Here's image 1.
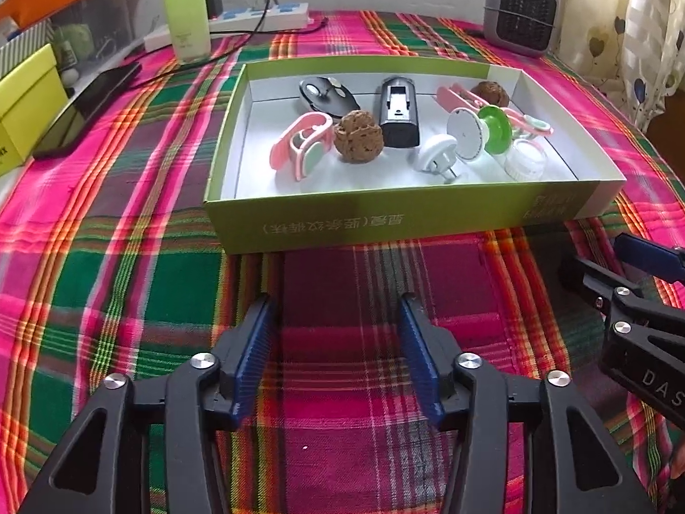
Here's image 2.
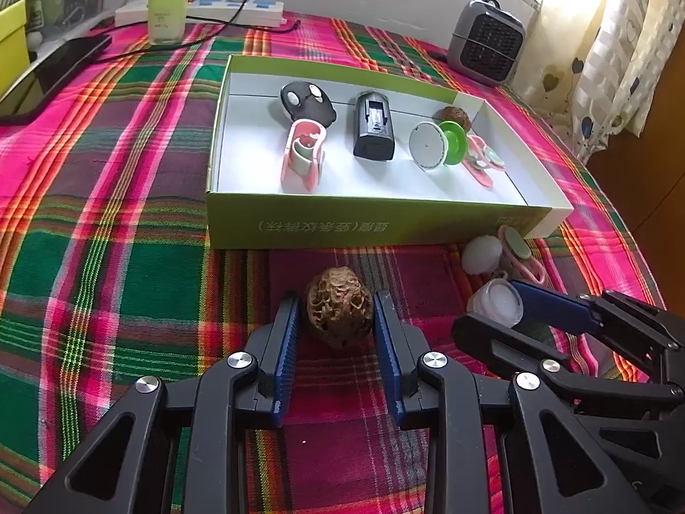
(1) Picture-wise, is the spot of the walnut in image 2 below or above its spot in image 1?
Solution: below
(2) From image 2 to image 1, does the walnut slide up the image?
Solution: yes
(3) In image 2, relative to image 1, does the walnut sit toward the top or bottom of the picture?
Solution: bottom
